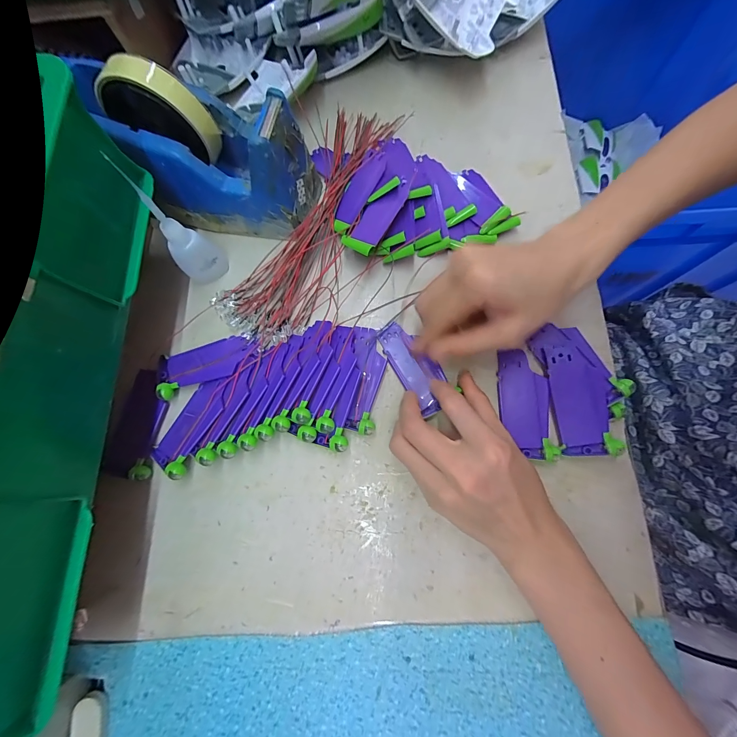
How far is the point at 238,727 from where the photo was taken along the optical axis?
212 millimetres

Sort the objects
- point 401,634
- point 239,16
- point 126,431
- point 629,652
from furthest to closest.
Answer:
point 239,16
point 126,431
point 401,634
point 629,652

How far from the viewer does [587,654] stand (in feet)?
0.589

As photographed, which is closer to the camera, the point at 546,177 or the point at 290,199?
the point at 290,199

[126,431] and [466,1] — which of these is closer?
[126,431]

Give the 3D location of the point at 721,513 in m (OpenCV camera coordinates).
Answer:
(0.342, 0.140, 0.301)

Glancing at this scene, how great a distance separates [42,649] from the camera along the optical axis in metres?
0.170

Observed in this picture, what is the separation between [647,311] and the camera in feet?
1.246

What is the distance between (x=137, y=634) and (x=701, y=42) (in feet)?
3.649

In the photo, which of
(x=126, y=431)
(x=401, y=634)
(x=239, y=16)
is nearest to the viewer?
(x=401, y=634)

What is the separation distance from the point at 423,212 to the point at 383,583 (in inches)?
12.47

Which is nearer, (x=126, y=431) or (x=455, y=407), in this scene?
(x=455, y=407)

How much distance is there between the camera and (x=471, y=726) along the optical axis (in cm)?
20.7

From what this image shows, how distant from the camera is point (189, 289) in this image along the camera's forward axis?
293mm

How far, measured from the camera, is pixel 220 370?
0.878 ft

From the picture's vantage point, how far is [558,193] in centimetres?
30.7

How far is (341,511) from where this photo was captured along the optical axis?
245 millimetres

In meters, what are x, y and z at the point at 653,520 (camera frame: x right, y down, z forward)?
(0.282, 0.150, 0.307)

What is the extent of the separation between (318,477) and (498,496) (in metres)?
0.136

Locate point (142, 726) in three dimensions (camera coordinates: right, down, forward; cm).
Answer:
(-15.5, 24.6, 21.3)

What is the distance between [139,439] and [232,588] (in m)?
0.141

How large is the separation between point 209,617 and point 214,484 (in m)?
0.092

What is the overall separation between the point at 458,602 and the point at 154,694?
0.224 m
